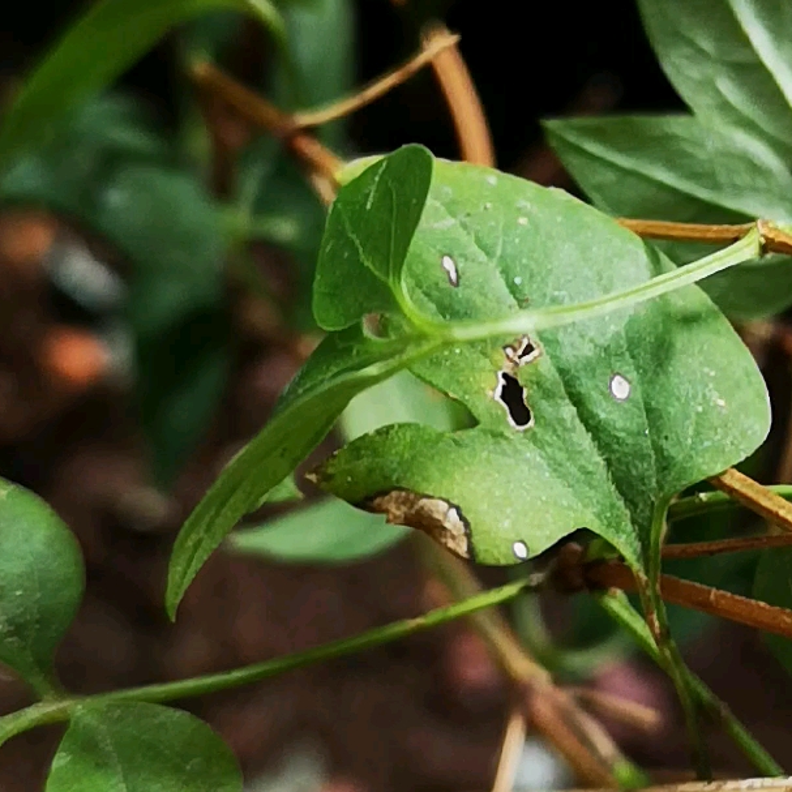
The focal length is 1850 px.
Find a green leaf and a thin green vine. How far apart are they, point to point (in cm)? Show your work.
Green leaf: at (569, 376), depth ≈ 19.0 cm
Thin green vine: at (273, 664), depth ≈ 21.4 cm
Offset across the image ≈ 4.8 cm
Depth offset = 21.4 − 19.0 = 2.4 cm
Straight-line distance = √(offset across the image² + depth offset²) = √(4.8² + 2.4²) = 5.4 cm
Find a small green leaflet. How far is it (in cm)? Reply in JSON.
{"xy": [329, 358], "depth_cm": 18.7}
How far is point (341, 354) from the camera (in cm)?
18.7
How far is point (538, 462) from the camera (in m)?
0.188
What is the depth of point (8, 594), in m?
0.209
